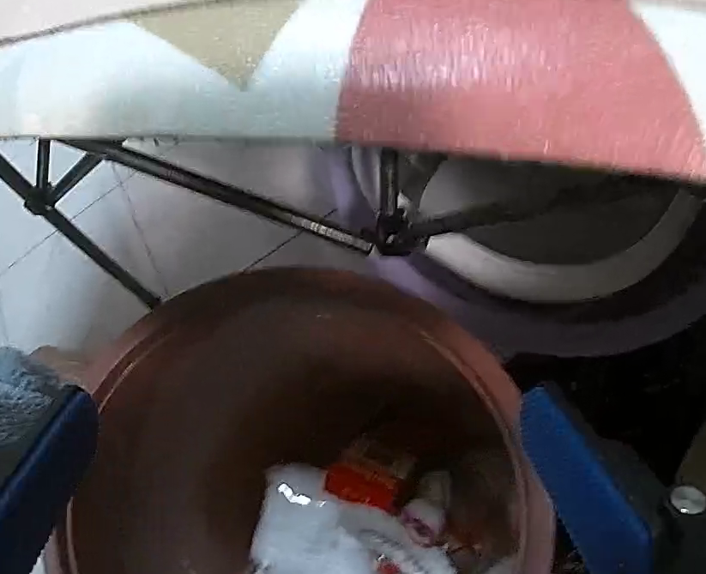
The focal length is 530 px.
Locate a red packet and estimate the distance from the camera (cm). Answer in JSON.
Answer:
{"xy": [369, 473], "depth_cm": 39.7}

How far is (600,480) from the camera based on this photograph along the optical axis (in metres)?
0.080

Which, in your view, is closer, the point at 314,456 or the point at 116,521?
the point at 116,521

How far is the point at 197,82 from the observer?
0.128m

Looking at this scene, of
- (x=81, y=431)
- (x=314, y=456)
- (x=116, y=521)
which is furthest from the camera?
(x=314, y=456)

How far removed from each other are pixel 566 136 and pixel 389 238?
0.881ft

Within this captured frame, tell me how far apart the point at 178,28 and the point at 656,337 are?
39.3cm

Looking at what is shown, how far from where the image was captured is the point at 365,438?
1.392ft

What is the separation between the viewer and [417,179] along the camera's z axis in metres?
0.422

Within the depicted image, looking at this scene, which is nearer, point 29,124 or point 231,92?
point 231,92

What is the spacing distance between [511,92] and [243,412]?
0.319 metres

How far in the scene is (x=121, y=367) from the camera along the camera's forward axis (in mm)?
273

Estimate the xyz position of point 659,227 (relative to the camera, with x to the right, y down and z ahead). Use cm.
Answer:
(25.1, -4.3, 37.7)

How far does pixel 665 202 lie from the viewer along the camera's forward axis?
38.6cm

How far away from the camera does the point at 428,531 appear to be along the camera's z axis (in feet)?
1.312

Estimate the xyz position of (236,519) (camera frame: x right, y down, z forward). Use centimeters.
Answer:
(-9.5, 20.0, 41.2)

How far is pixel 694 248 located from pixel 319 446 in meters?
0.357

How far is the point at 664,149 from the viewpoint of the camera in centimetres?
9.5
